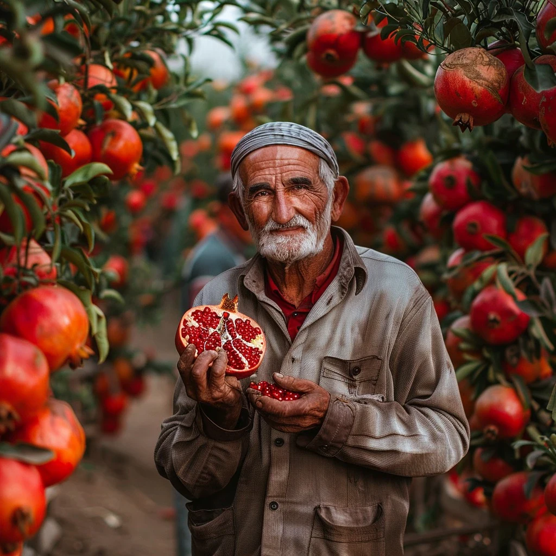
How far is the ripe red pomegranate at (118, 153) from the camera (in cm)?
231.2
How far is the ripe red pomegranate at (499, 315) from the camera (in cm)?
261.1
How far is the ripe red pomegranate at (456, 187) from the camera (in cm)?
292.6
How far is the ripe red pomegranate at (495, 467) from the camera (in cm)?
273.6
